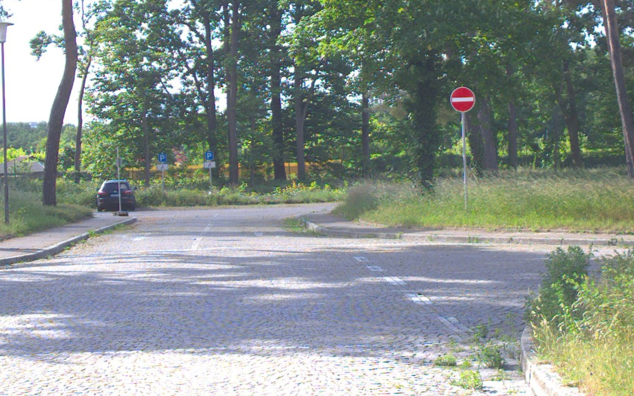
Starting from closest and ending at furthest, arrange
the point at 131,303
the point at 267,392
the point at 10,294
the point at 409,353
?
the point at 267,392
the point at 409,353
the point at 131,303
the point at 10,294

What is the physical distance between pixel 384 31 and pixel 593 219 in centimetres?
1063

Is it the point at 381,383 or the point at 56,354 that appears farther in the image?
the point at 56,354

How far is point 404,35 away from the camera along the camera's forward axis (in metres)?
41.2

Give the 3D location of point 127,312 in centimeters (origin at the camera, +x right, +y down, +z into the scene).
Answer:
(-205, 123, 1742)

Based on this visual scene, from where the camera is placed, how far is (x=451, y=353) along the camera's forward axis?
527 inches

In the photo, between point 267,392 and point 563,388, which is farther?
point 267,392

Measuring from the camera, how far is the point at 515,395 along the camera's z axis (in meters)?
11.1

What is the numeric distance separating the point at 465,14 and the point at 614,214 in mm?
7931

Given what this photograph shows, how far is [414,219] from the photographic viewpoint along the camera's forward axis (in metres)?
40.8

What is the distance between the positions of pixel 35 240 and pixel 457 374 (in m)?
26.3

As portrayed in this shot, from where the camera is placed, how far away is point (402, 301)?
18293 millimetres

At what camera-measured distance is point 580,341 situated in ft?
36.3

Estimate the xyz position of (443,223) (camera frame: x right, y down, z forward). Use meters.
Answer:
(3.07, 0.62, 39.03)

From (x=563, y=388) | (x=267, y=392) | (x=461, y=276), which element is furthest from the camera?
(x=461, y=276)

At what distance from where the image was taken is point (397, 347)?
13.7 metres

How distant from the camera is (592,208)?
34.9 metres

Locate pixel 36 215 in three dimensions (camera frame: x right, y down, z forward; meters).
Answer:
(-7.66, 0.49, 43.90)

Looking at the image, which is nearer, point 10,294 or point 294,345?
point 294,345

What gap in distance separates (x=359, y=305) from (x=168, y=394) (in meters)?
6.98

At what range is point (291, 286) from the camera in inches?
814

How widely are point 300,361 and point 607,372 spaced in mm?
3457

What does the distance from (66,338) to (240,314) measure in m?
2.55
